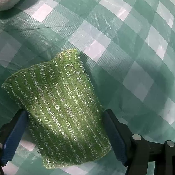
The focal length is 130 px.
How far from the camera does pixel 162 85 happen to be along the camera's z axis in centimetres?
12.4

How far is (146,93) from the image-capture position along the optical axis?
0.393 ft

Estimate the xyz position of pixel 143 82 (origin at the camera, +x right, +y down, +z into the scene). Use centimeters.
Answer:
(5.6, -0.4, 11.9)

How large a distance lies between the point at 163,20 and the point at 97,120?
0.464 feet

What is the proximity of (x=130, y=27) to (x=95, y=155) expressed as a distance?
5.08 inches

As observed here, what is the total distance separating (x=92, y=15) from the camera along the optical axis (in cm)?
10.5

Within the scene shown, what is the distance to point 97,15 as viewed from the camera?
106 millimetres

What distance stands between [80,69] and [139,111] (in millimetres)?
72

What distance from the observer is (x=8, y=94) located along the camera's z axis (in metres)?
0.094

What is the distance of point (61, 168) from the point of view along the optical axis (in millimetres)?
108

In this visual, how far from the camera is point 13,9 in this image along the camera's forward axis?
0.090 m

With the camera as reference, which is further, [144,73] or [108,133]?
[144,73]

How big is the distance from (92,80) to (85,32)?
0.043 meters

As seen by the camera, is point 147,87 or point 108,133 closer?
point 108,133

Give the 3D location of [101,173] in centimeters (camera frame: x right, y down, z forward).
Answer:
(1.9, 9.3, 11.6)

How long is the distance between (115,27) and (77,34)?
39 millimetres

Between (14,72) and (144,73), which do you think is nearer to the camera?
(14,72)

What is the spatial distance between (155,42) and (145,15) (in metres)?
0.032

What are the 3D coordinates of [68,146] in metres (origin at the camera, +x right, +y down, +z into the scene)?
(-0.016, 0.054, 0.105)

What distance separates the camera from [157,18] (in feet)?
0.394

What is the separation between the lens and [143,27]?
116 millimetres
